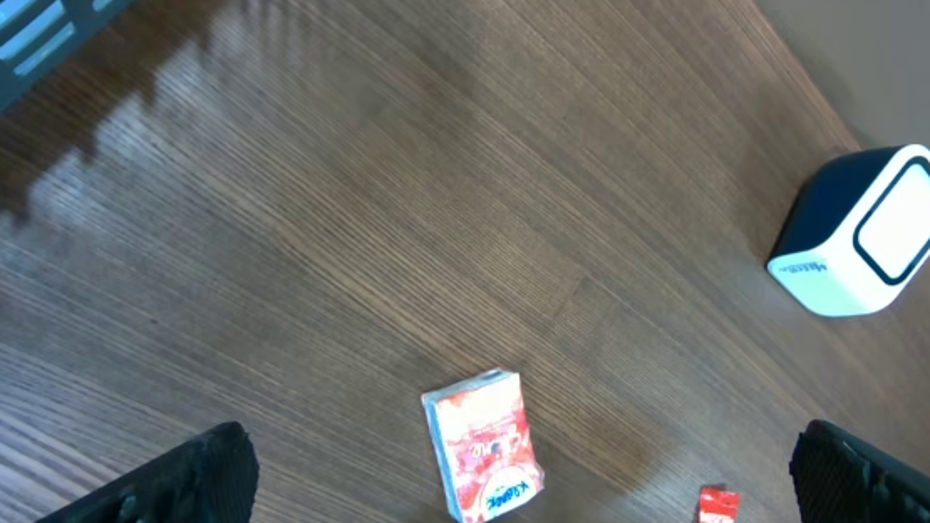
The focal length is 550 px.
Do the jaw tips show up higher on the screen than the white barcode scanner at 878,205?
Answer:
No.
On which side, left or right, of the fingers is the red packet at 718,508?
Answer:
Easy: right.
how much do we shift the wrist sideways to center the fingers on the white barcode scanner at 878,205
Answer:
Looks like 253 millimeters right.
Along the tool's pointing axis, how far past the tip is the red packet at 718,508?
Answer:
Looks like 213 millimeters.
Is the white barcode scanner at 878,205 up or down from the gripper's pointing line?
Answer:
Move down.
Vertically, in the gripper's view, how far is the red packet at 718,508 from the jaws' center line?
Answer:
276 millimeters down in the tool frame.
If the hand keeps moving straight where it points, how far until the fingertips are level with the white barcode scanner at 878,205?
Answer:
Roughly 298 millimeters ahead of the tips.
